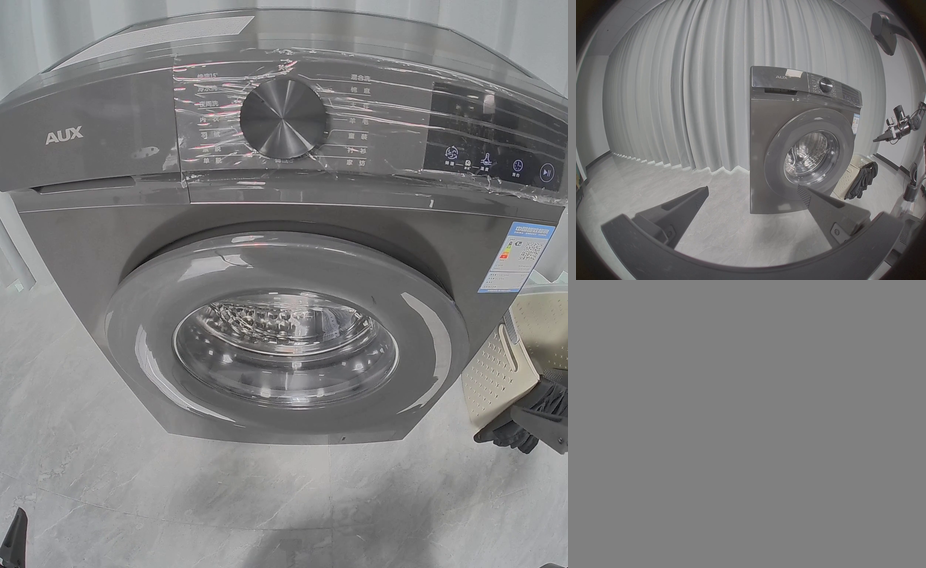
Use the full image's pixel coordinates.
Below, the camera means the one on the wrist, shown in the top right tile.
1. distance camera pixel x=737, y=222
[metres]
0.501 metres
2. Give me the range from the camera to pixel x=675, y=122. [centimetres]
81.0 centimetres
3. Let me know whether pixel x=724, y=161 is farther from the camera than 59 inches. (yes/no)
No
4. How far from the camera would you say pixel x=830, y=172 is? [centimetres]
39.7 centimetres
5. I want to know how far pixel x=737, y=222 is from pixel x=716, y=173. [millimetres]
611 millimetres
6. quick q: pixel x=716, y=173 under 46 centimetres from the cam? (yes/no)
No
